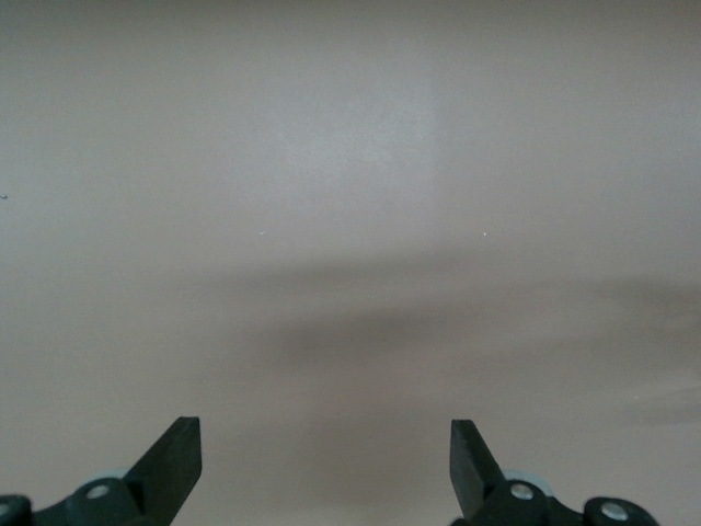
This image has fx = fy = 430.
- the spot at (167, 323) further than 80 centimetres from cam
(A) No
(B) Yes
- (A)
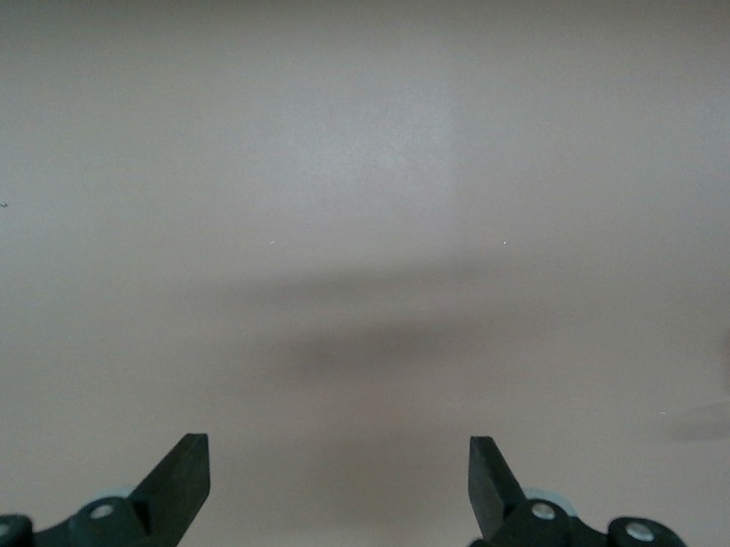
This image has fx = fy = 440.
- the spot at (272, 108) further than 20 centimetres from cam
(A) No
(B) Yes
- (B)
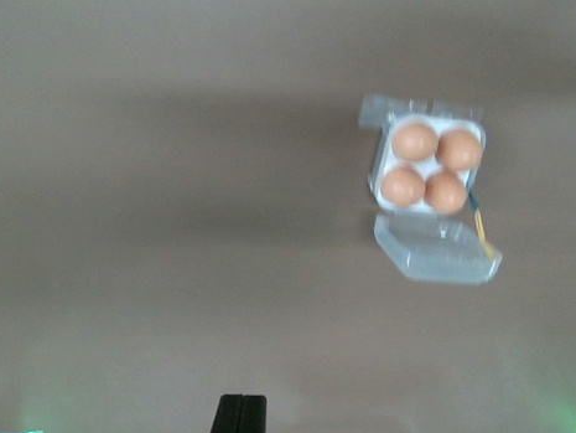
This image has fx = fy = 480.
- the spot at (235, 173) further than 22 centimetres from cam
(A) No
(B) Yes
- (B)
